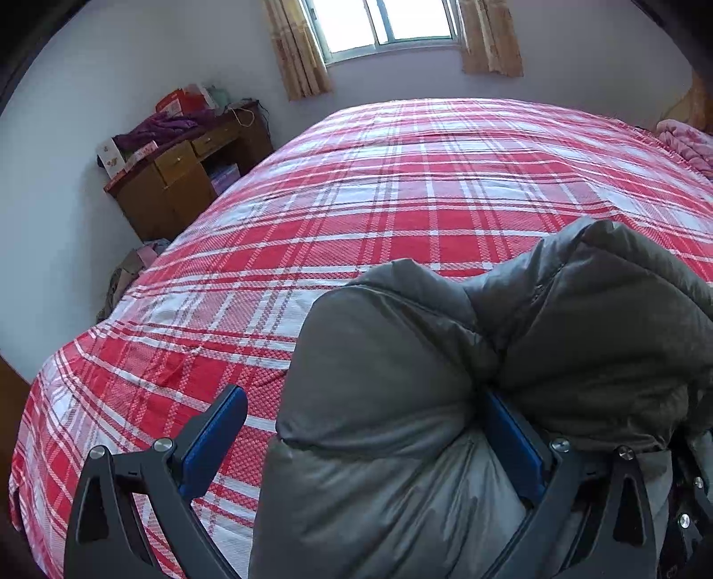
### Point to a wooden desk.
column 178, row 187

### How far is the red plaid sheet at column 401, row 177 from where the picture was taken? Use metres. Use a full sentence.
Measured from the camera, the red plaid sheet at column 401, row 177 is 0.297 m away.

